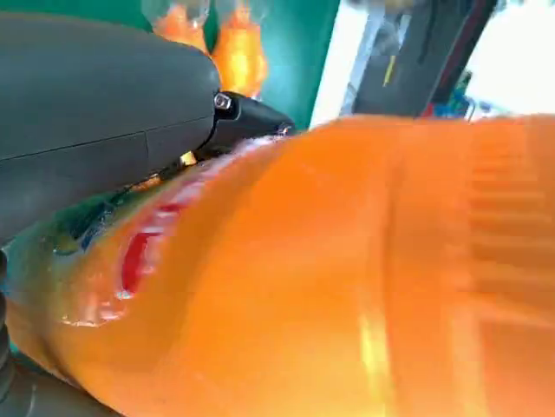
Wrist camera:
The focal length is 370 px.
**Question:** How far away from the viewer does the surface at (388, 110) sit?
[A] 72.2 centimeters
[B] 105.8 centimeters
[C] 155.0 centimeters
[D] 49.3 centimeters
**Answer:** B

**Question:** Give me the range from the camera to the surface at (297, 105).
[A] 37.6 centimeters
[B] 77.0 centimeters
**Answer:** B

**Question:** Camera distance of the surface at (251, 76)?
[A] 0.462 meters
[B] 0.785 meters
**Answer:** A

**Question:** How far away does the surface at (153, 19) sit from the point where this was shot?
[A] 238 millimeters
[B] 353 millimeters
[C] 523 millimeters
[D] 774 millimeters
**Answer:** B

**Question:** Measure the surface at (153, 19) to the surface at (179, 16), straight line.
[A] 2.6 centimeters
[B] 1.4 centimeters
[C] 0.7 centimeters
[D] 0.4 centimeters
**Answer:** A

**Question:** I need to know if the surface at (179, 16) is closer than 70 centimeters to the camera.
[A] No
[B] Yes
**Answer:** B

